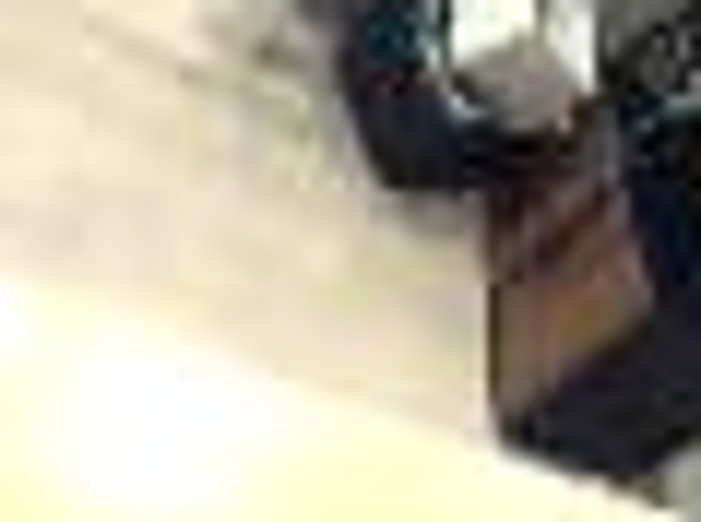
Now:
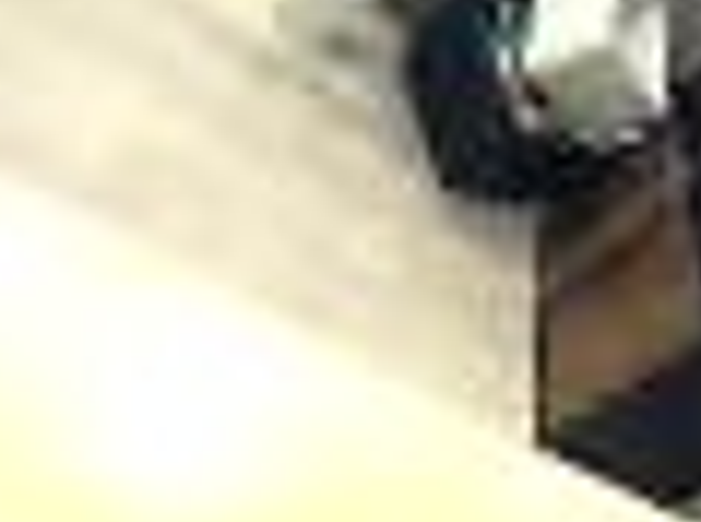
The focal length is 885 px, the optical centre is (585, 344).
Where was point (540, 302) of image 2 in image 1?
[490, 289]
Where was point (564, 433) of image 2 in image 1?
[521, 417]
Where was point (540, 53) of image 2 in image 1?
[467, 43]
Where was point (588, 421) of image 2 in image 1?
[544, 403]
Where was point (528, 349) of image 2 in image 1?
[480, 336]
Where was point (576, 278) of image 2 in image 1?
[523, 263]
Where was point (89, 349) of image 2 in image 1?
[16, 392]
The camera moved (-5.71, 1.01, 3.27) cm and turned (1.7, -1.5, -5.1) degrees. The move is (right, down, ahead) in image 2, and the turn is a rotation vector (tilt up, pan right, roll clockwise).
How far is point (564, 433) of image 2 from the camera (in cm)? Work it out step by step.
In image 1: (521, 417)
Lens distortion: small
With the camera's turn undone = (521, 417) rotated by (-1.7, 1.5, 5.1) degrees = (537, 438)
Disparity in x = 537 − 564 = -27 px
Pixels from centre = 537 − 585 = -48 px
Depth = (focal length × move right − pixels from centre × move ahead) / disparity = (885 × (-5.71) − (-48) × 3.27) / (-27) = (-5053.35 − (-156.96)) / (-27) = -4896.39 / (-27) = 181.3 cm
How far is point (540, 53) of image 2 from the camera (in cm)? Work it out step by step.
In image 1: (467, 43)
Lens distortion: too large to triangulate
Estimated depth ≈ 189.0 cm
